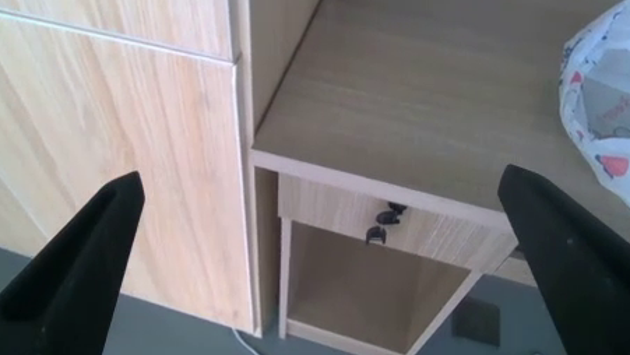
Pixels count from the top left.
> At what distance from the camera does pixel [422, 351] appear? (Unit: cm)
110.7 cm
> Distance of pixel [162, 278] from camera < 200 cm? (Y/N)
Y
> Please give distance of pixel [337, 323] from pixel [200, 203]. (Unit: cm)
49.1 cm
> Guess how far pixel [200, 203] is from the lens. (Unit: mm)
634 mm
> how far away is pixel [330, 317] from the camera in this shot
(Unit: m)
0.988 m
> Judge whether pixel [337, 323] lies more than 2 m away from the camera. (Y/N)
N
